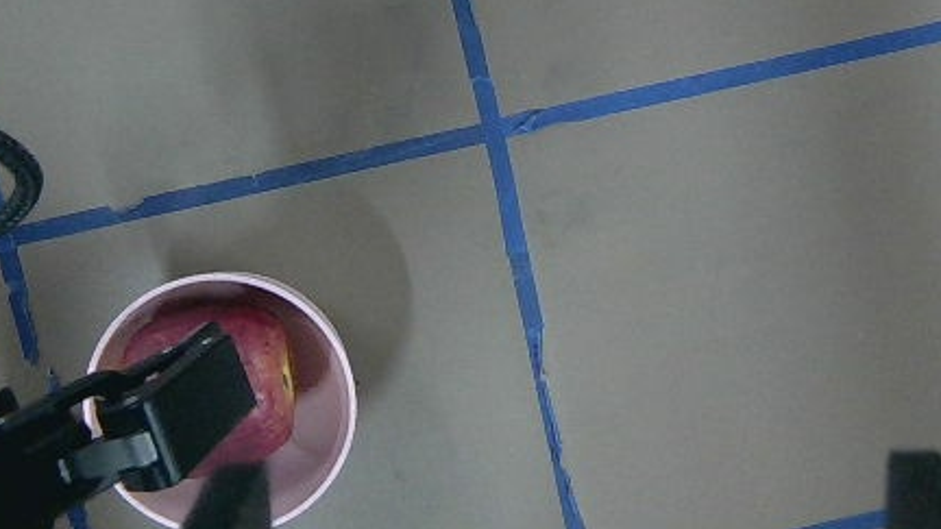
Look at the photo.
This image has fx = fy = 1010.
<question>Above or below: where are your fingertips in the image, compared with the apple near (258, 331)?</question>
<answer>below</answer>
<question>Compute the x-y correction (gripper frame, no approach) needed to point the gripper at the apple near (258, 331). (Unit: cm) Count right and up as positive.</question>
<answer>[-12.0, -6.7]</answer>
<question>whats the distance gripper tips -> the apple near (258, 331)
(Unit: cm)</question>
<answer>31.3</answer>
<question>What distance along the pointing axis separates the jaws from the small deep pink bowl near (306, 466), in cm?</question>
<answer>29.6</answer>
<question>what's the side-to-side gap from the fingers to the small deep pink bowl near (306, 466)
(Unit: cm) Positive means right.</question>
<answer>-10.3</answer>
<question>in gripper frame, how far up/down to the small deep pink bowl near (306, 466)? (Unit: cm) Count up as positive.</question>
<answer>-13.7</answer>
